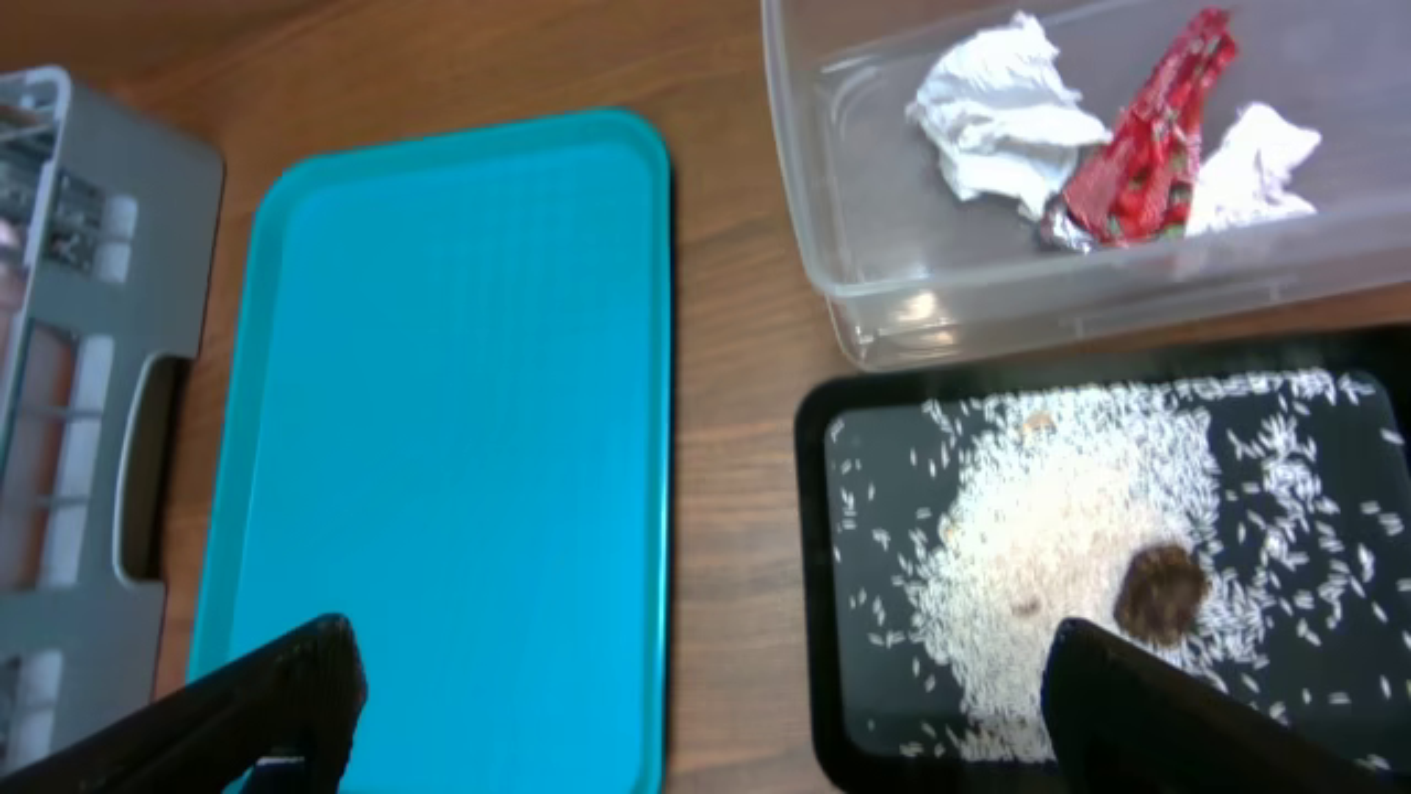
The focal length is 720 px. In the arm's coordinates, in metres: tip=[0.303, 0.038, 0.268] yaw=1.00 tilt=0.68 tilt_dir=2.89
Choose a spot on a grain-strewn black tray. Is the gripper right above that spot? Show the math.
Grain-strewn black tray: at (1359, 351)
Spot straight below the gripper: (837, 577)
Gap right in the picture ~ 0.231 m
Gap up in the picture ~ 0.099 m
Picture right, in the arm's axes = (cos(yaw), sin(yaw)) = (cos(1.00), sin(1.00)) = (0.540, 0.841)
Picture up, in the arm's axes = (-sin(yaw), cos(yaw)) = (-0.841, 0.540)
Move = gap right * picture right + gap up * picture up = 0.231 * (0.540, 0.841) + 0.099 * (-0.841, 0.540) = (0.041, 0.248) m
Target = tip + move = (0.303, 0.038) + (0.041, 0.248) = (0.344, 0.286) m
Distance to move = sqrt(0.041**2 + 0.248**2) = 0.251 m
Lined up (within 0.02 m)? 0.251 >= 0.02, so no
